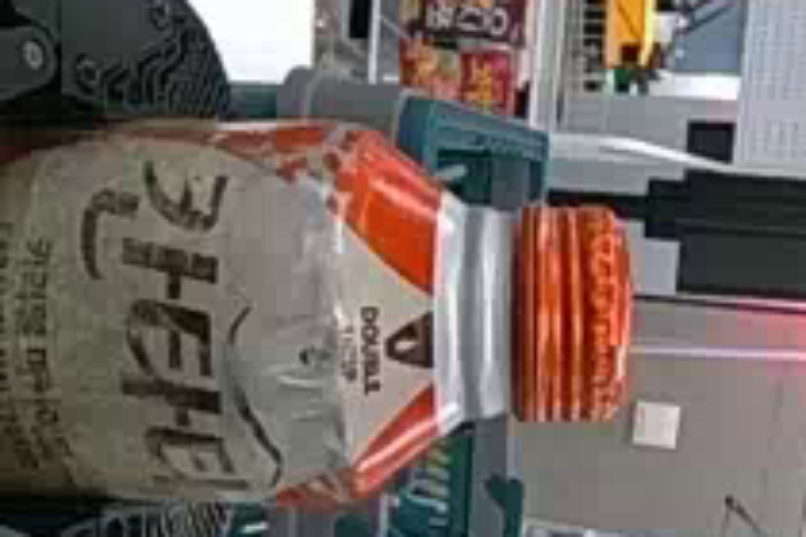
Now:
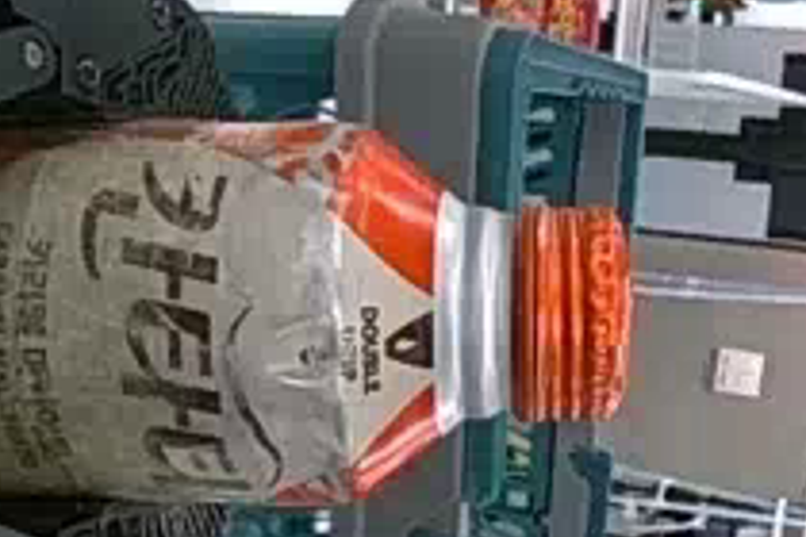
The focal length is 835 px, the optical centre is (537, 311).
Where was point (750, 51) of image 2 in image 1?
[662, 119]
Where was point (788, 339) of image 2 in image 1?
[703, 391]
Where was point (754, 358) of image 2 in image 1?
[670, 410]
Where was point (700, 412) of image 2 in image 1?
[621, 464]
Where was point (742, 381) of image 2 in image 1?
[660, 433]
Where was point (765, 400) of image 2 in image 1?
[681, 451]
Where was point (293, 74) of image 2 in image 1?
hidden
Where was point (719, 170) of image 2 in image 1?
[633, 231]
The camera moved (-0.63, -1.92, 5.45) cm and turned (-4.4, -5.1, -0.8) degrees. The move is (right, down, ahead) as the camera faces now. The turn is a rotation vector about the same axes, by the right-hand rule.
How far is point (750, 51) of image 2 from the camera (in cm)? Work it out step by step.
Match in image 1: (662, 119)
Lens distortion: small
With the camera's turn undone = (662, 119) rotated by (4.4, 5.1, 0.8) degrees = (746, 48)
Disparity in x = 746 − 750 = -4 px, too small to triangulate
Depth by eye ≈ 201.0 cm
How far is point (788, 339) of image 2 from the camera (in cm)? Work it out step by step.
Match in image 1: (703, 391)
Lens distortion: small
With the camera's turn undone = (703, 391) rotated by (4.4, 5.1, 0.8) degrees = (780, 331)
Disparity in x = 780 − 788 = -8 px, too small to triangulate
Depth by eye ≈ 222.5 cm
